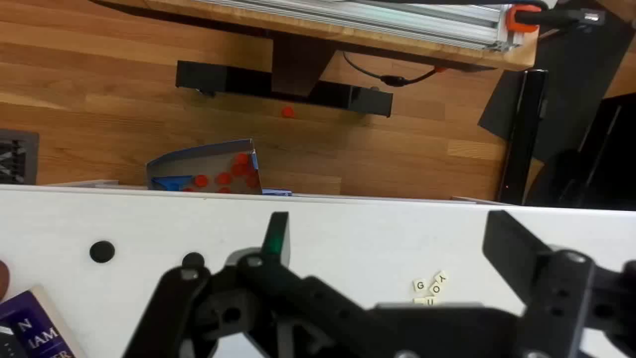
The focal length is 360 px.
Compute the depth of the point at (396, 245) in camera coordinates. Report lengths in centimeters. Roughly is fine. 60 cm
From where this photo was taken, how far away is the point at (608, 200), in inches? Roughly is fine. 47 in
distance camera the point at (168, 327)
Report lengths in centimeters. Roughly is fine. 9 cm
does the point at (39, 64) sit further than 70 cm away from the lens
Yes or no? yes
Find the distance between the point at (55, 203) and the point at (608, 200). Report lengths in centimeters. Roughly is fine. 150 cm
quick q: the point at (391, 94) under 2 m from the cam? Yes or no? yes
